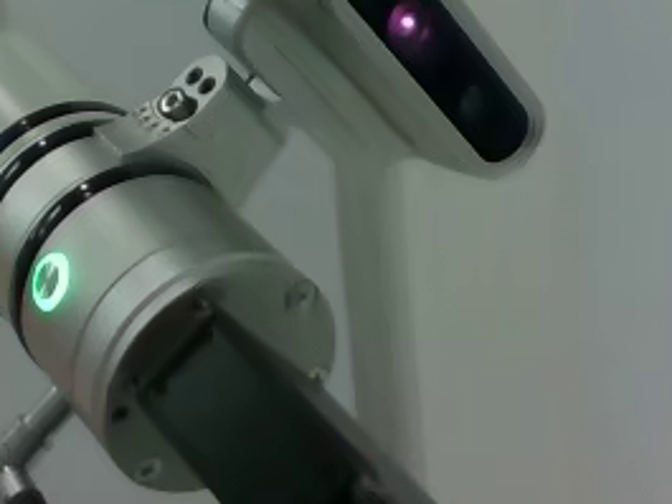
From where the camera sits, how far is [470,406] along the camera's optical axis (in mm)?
1209

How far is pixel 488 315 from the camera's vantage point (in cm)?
114.3

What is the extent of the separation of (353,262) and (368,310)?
0.152 feet

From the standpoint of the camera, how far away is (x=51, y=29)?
4.588 feet

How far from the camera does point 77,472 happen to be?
4.662ft

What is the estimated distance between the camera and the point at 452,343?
1.23m

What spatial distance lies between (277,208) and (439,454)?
27.5 cm

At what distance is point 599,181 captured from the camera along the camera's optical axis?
933 mm

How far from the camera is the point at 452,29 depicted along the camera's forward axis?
37.8cm

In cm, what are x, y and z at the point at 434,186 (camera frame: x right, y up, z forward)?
(7.8, 5.2, 122.1)

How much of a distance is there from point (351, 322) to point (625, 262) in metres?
0.53

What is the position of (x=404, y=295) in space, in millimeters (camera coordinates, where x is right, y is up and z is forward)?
(59, -37, 1335)

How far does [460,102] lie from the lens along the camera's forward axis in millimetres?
384
